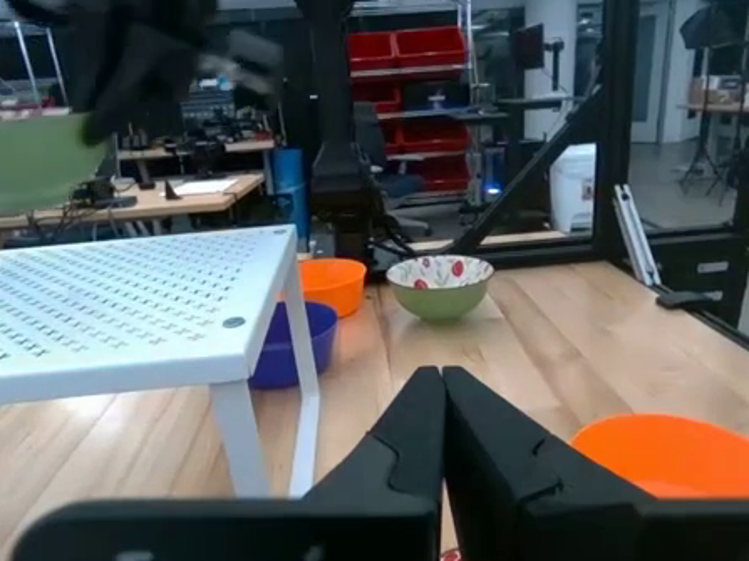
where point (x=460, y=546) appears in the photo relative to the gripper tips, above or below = Below.
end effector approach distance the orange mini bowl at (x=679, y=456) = 18.2 cm.
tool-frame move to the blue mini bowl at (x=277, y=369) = Left by 11.9 cm, down by 17.1 cm, forward by 34.8 cm.
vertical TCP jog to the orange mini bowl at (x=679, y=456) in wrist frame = Down by 14.5 cm.
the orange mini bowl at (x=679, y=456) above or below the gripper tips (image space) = Below.
